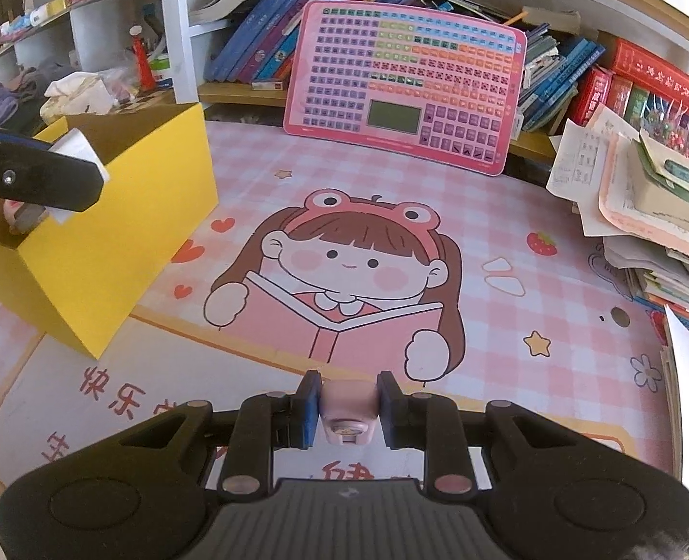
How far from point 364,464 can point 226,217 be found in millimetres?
274

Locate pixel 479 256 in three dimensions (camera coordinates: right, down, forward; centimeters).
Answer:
(12.9, -2.3, 33.1)

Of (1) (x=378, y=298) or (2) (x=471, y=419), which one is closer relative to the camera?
(2) (x=471, y=419)

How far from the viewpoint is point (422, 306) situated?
0.936 ft

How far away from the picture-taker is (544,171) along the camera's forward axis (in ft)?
1.556

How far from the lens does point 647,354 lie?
0.824ft

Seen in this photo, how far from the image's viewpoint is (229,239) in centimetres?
33.3

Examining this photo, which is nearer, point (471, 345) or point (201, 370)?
point (201, 370)

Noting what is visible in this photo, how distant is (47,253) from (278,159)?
324mm

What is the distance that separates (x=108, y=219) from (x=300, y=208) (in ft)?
0.650

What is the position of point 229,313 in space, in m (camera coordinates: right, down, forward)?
(-0.090, 0.026, 0.273)

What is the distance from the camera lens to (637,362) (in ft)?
0.809

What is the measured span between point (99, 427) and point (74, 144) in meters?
0.196

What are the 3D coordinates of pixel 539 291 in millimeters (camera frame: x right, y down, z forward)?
(181, 9, 302)

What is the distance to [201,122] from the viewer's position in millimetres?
299

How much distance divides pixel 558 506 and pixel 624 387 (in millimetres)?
282

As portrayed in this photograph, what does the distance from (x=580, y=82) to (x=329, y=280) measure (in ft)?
1.576

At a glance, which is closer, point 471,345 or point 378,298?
point 471,345

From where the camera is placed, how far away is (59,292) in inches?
7.30

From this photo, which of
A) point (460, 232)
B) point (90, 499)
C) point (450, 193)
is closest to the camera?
point (90, 499)

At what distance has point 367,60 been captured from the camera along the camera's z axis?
42.9cm

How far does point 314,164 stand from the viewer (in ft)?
1.437

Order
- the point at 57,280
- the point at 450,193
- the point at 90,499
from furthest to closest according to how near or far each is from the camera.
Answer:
1. the point at 450,193
2. the point at 57,280
3. the point at 90,499
